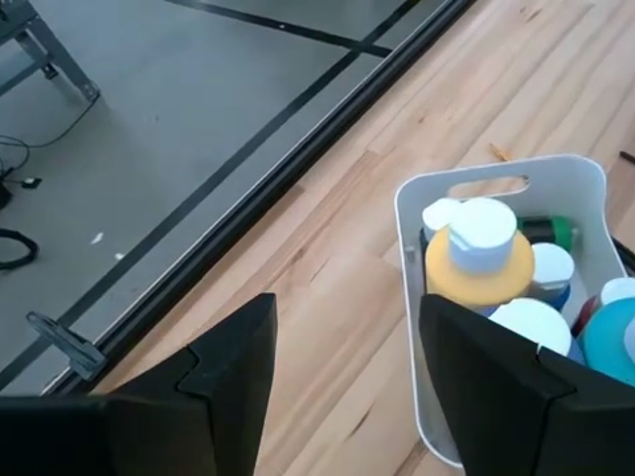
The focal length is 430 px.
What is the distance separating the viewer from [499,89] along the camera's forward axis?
1.533 ft

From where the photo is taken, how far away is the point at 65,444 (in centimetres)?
3.5

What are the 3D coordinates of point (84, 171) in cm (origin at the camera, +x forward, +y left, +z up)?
(203.0, 112.1, 32.0)

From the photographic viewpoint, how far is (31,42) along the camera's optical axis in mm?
2257

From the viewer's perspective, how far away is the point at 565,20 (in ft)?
1.666

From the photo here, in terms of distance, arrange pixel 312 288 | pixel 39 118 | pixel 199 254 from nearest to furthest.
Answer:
1. pixel 312 288
2. pixel 199 254
3. pixel 39 118

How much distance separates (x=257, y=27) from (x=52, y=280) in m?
1.737

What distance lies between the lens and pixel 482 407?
75 mm

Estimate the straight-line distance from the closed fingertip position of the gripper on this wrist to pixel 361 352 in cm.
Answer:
23.7

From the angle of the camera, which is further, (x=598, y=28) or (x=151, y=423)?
(x=598, y=28)

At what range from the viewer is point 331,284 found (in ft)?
1.236

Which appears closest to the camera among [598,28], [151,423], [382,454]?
[151,423]

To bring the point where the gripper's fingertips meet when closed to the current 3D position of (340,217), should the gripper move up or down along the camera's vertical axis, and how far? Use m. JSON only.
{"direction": "up", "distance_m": 0.040}

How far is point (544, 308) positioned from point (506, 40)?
1.533 ft

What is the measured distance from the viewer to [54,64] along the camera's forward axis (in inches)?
91.90

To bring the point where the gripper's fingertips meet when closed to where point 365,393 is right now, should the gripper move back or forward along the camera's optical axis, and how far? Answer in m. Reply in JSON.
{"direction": "forward", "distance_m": 0.206}

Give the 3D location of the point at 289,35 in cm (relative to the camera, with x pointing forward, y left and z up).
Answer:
(231.8, 15.5, 110.0)

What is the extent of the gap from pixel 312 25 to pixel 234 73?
0.508 meters

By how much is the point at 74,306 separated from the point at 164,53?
1665 millimetres

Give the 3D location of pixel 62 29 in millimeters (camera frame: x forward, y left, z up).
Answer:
(3046, 1839, 1504)

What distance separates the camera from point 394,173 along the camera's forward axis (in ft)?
1.421

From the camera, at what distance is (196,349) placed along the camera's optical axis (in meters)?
0.074

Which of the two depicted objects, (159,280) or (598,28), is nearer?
(159,280)

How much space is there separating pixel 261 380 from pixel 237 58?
2.460m

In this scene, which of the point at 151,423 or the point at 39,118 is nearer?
the point at 151,423

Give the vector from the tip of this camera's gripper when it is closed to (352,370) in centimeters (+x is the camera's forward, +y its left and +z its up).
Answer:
(21.8, -1.8, -8.2)

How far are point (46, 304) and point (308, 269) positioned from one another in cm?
157.7
